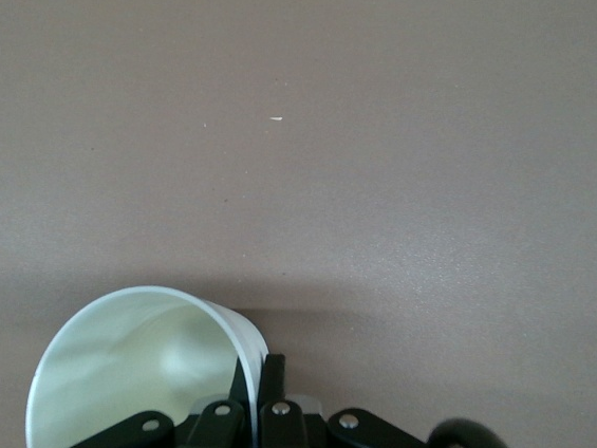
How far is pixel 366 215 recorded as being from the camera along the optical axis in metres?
0.208

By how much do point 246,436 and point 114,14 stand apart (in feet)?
0.781

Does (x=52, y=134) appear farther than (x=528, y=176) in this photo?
Yes

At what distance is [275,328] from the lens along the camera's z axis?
203 millimetres

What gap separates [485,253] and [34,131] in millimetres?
253

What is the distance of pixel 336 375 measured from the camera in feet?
0.647

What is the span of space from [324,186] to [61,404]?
0.478 feet

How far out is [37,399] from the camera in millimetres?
129

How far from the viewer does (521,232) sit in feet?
0.662

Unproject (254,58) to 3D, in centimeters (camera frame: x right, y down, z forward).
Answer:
(-2.5, -9.1, 22.5)

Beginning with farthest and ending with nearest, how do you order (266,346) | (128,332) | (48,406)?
1. (266,346)
2. (128,332)
3. (48,406)

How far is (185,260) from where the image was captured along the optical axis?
0.691 feet

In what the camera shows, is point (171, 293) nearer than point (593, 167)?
Yes

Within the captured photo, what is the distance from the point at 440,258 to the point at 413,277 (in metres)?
0.016

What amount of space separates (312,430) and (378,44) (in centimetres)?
19.3

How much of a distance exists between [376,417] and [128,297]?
0.091 metres

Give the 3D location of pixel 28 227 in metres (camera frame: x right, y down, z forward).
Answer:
(-0.149, 0.002, 0.219)

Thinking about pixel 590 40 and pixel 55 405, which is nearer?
pixel 55 405

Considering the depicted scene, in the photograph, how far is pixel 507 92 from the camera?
21.3cm

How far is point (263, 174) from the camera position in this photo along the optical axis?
21.5cm

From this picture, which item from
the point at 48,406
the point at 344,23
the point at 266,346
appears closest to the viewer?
the point at 48,406

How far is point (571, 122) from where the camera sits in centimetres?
20.9

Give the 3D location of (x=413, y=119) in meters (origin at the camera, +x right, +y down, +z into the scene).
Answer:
(0.060, -0.054, 0.214)
